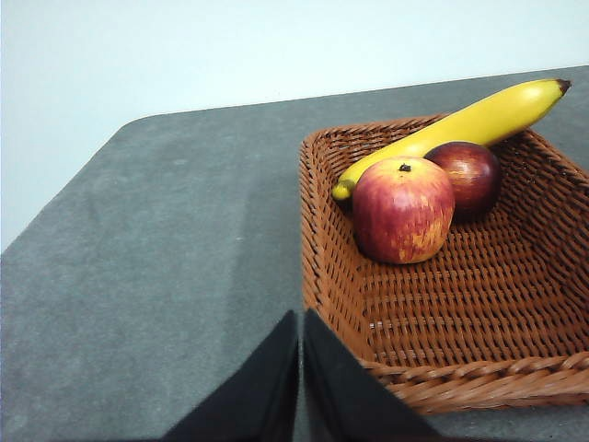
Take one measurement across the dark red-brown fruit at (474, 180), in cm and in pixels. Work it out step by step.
Actual size ≈ 5.5 cm
Endpoints: (453, 141), (487, 205)
Apparent size = √((487 − 453)² + (205 − 141)²) = 72 px
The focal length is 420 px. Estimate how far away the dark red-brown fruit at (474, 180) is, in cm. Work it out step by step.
Distance = focal length × actual size / apparent size = 420 × 5.5 / 72 = 32.1 cm
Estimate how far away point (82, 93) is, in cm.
67.4
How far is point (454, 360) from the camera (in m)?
0.23
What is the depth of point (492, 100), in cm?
34.5
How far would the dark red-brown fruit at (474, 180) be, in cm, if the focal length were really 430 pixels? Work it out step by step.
Distance = focal length × actual size / apparent size = 430 × 5.5 / 72 = 32.8 cm
